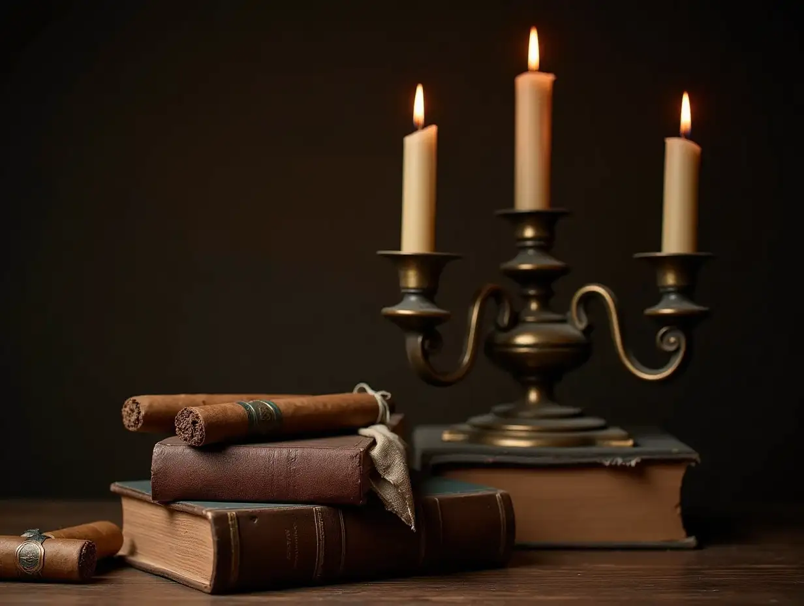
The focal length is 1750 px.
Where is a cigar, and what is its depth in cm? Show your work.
Position in the image: (277, 418)
Endpoints: (177, 428), (389, 405)
Size in pixels = sqrt((389 - 177)^2 + (428 - 405)^2) = 213 px
True size: about 12.9 cm
Depth = focal length * true size / size in pixels = 1750 * 12.9 / 213 = 106.0 cm
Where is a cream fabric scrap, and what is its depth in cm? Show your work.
Position in the image: (391, 473)
Endpoints: (376, 425), (411, 529)
Size in pixels = sqrt((411 - 376)^2 + (529 - 425)^2) = 110 px
True size: about 6.6 cm
Depth = focal length * true size / size in pixels = 1750 * 6.6 / 110 = 105.0 cm
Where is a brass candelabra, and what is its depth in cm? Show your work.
Position in the image: (540, 334)
Endpoints: (404, 336), (689, 334)
Size in pixels = sqrt((689 - 404)^2 + (336 - 334)^2) = 285 px
True size: about 19.3 cm
Depth = focal length * true size / size in pixels = 1750 * 19.3 / 285 = 118.5 cm
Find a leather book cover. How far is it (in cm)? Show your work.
Position in the image: (314, 539)
Endpoints: (124, 546), (513, 533)
Size in pixels = sqrt((513 - 124)^2 + (546 - 533)^2) = 389 px
True size: about 23.1 cm
Depth = focal length * true size / size in pixels = 1750 * 23.1 / 389 = 103.9 cm
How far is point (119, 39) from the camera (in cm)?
144.8
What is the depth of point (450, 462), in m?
1.15
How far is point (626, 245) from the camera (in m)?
1.45
